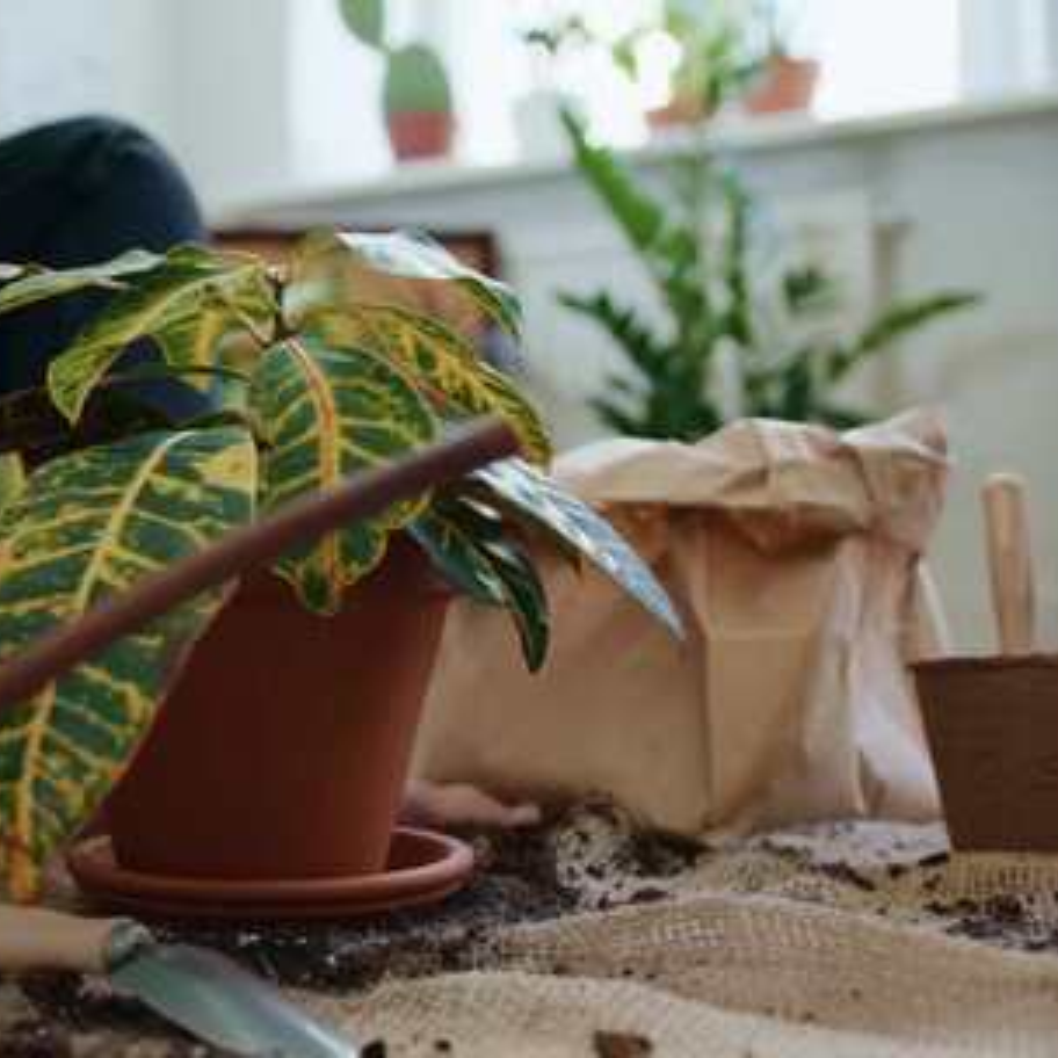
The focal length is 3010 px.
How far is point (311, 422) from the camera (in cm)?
119.0
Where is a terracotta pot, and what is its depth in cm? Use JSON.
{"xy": [287, 736], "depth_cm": 124.9}
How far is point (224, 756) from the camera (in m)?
1.252
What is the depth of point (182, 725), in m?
1.254
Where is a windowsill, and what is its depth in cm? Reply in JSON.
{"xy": [662, 144], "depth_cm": 323.7}
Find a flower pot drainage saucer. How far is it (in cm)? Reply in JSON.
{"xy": [280, 899], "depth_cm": 124.5}
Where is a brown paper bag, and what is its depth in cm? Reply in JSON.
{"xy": [753, 638], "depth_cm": 162.5}
